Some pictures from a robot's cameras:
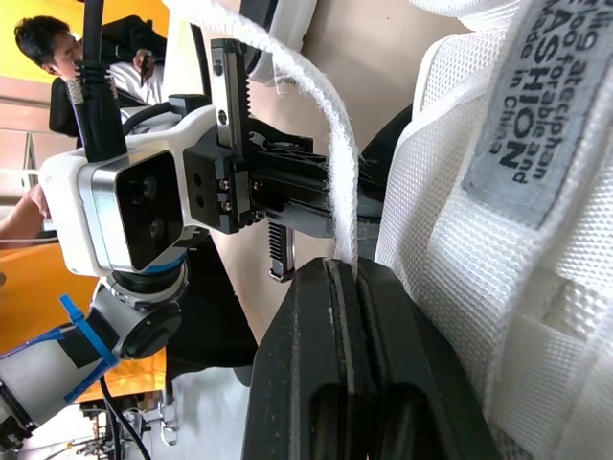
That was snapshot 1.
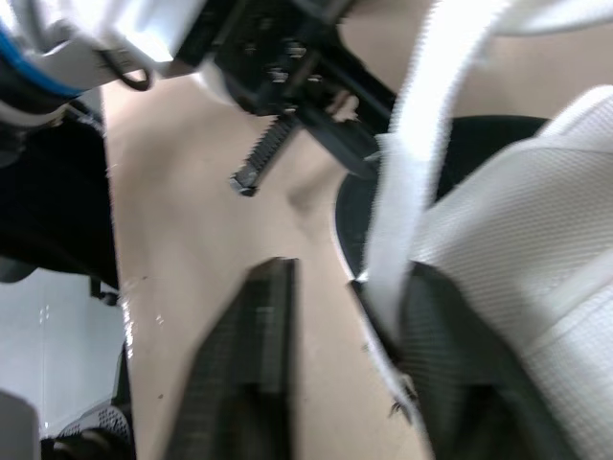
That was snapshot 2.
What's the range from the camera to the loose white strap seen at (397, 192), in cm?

Close to 8.4 cm.

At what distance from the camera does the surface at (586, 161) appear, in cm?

9.7 cm from the camera.

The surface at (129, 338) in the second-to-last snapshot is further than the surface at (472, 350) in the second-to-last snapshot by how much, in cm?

The surface at (129, 338) in the second-to-last snapshot sits 24.8 cm further back.

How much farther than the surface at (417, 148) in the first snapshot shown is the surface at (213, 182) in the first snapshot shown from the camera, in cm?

Looks like 5.9 cm.

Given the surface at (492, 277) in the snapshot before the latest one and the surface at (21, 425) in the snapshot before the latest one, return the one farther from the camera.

the surface at (21, 425) in the snapshot before the latest one

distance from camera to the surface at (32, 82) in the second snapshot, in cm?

Roughly 19.5 cm from the viewpoint.

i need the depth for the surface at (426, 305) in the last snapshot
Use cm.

Roughly 7.3 cm from the viewpoint.

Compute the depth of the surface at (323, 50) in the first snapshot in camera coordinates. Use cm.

Around 23.4 cm.

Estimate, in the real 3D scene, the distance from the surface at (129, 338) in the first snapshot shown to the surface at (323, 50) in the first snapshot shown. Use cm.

About 27.0 cm.

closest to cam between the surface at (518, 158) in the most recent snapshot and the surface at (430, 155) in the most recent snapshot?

It looks like the surface at (430, 155) in the most recent snapshot is nearer.

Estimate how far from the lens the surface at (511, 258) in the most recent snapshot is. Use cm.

I'd estimate 8.9 cm.

